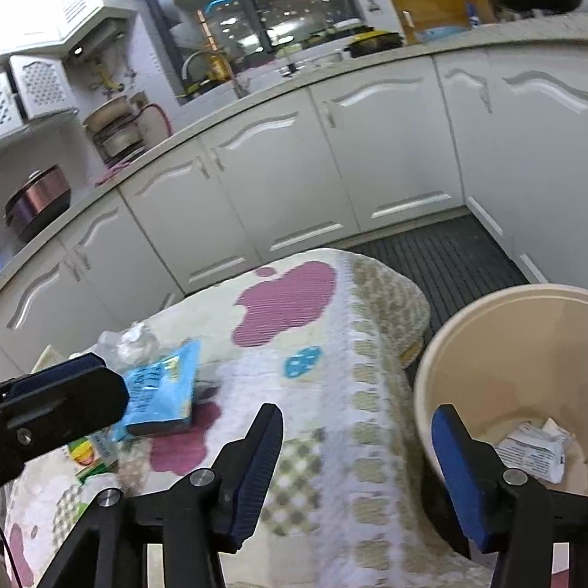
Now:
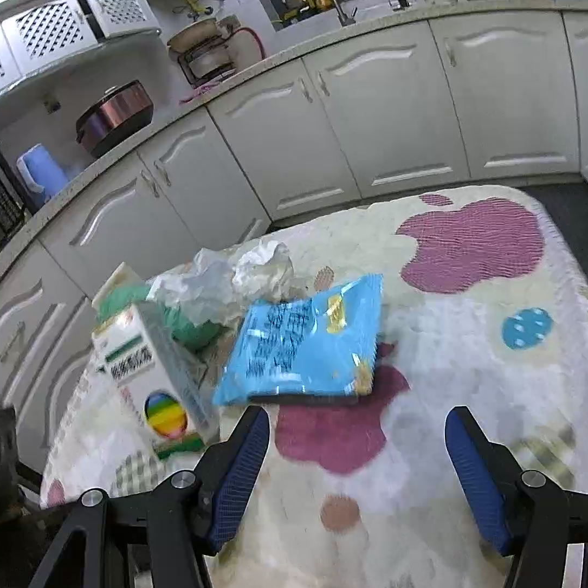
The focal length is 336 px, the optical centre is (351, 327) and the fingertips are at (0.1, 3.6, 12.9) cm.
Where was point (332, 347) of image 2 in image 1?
[170, 392]
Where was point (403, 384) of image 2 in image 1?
[219, 413]
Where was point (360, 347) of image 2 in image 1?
[185, 390]
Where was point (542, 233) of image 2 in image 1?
[337, 285]
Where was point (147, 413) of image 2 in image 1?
[70, 449]
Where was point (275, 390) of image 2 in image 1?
[134, 424]
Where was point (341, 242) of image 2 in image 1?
[199, 316]
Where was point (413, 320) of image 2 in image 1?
[232, 369]
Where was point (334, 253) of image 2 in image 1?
[193, 326]
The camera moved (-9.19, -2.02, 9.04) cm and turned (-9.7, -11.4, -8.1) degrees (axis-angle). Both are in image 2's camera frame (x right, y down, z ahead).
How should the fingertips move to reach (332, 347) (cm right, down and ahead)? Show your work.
Match in image 1: (170, 392)
Lens distortion: too large to triangulate
Depth by eye ≈ 19.0 cm
Right of the camera = (x − centre x) × depth ÷ focal length = (332 − 351) × 19.0 ÷ 336 = -1.1 cm
Down from the camera = (y − centre y) × depth ÷ focal length = (347 − 327) × 19.0 ÷ 336 = 1.1 cm
Offset = (right, down, depth) − fingertips = (-1.1, 1.1, 19.0) − (0.1, 3.6, 12.9) = (-1.2, -2.5, 6.1) cm
Between the fingers? no
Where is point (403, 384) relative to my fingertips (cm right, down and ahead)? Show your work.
Match in image 1: (219, 413)
Lens distortion: too large to triangulate
Depth by eye ≈ 19.2 cm
Right of the camera = (x − centre x) × depth ÷ focal length = (403 − 351) × 19.2 ÷ 336 = 3.0 cm
Down from the camera = (y − centre y) × depth ÷ focal length = (384 − 327) × 19.2 ÷ 336 = 3.3 cm
Offset = (right, down, depth) − fingertips = (3.0, 3.3, 19.2) − (0.1, 3.6, 12.9) = (2.9, -0.3, 6.3) cm
Between the fingers? no
